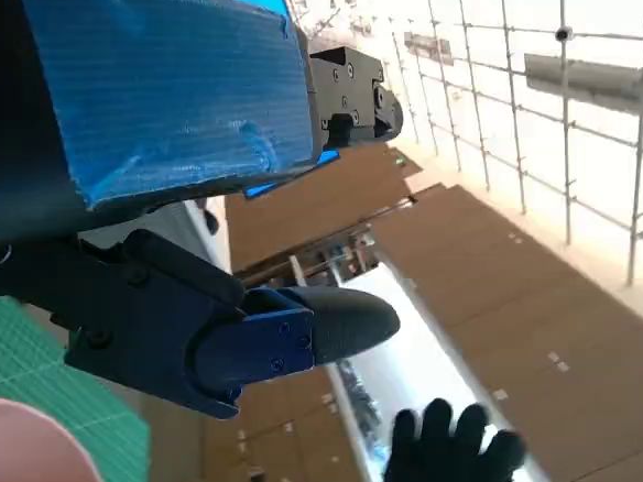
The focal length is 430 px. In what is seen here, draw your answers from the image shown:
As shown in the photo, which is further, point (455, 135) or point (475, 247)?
point (455, 135)

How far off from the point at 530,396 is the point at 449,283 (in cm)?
98.9

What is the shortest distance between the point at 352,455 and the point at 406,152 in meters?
3.905

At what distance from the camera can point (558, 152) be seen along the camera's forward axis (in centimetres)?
337.9

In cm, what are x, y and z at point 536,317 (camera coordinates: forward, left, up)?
(240.0, -120.4, -42.8)

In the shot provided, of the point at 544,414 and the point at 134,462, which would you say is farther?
the point at 544,414

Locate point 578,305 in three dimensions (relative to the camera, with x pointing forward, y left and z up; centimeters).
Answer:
(235.7, -141.4, -35.4)

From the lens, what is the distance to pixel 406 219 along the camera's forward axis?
3.762 metres

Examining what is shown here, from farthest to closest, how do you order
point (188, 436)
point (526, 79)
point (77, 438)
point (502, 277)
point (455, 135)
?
point (455, 135), point (526, 79), point (502, 277), point (188, 436), point (77, 438)

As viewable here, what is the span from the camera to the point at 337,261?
168.63 inches

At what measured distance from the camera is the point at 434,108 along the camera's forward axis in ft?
15.908

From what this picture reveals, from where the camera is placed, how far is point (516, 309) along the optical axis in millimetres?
2499

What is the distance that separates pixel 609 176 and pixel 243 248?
3174 mm

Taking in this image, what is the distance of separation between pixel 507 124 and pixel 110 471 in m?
4.067

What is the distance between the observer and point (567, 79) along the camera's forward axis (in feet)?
9.877

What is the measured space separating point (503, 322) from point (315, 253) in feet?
7.433

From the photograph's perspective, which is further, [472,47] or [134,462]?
[472,47]

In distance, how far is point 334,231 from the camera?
4.403 m

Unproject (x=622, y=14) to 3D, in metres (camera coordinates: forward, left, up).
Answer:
(2.517, -1.756, 1.320)

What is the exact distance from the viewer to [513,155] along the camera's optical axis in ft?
12.746

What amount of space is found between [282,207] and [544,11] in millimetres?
2793

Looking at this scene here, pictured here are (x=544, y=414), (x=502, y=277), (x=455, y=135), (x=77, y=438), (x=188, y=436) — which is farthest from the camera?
(x=455, y=135)

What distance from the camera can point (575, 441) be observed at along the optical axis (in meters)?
1.796
